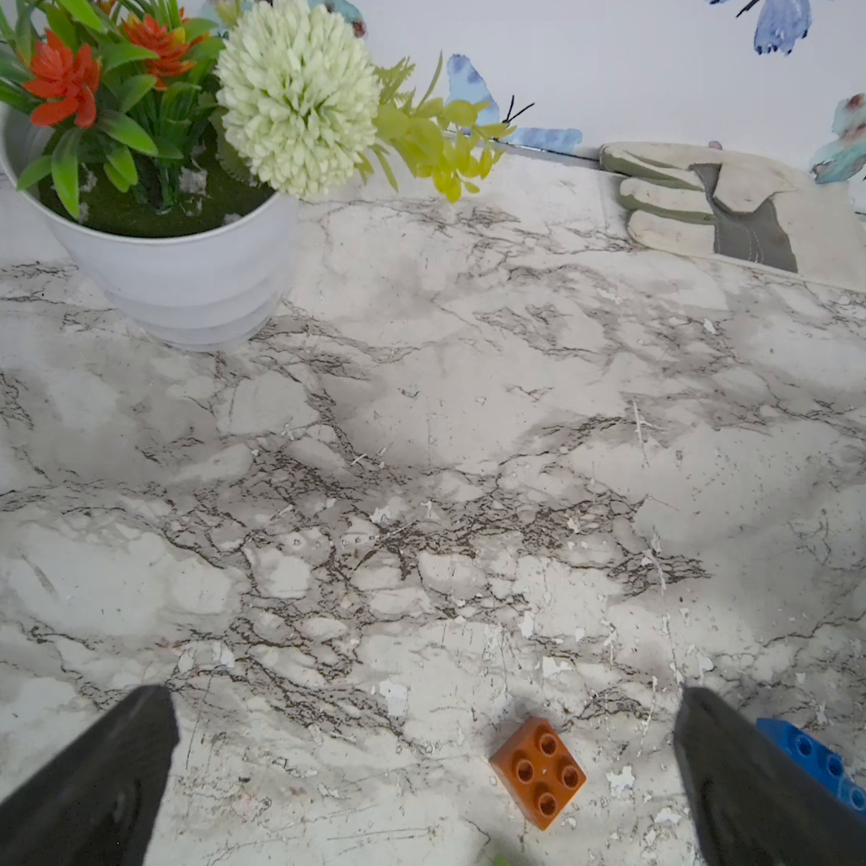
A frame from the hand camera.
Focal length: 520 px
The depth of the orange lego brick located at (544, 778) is 242mm.
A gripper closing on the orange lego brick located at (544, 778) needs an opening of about 33mm.
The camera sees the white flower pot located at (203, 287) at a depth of 245mm.
